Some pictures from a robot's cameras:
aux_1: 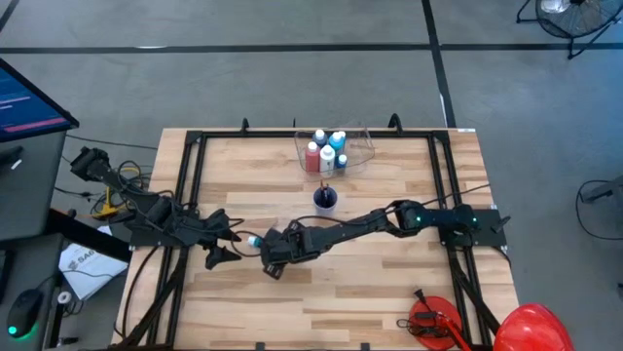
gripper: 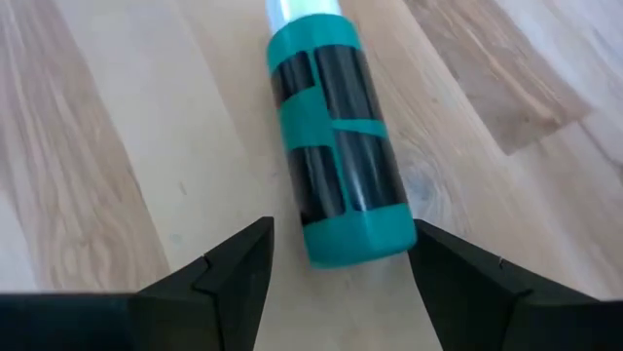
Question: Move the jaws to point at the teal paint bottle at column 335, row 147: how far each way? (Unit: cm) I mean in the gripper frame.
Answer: Slide 0.4cm to the left and 3.3cm up.

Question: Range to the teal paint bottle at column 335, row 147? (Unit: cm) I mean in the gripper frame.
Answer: The depth is 8.7cm.

